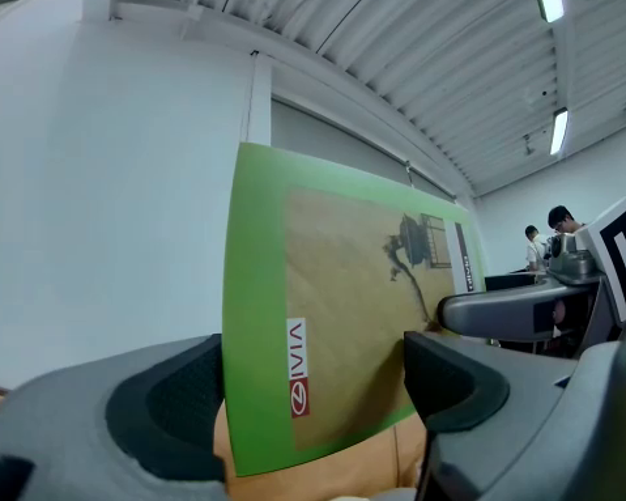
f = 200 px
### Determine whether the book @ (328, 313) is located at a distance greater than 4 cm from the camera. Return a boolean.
True

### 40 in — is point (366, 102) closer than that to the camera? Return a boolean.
False

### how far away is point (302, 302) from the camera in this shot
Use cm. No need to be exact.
Roughly 10 cm.

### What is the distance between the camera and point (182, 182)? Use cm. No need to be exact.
Roughly 53 cm.

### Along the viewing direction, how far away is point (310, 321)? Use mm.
Roughly 98 mm.

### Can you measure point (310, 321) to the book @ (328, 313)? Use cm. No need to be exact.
Roughly 1 cm.

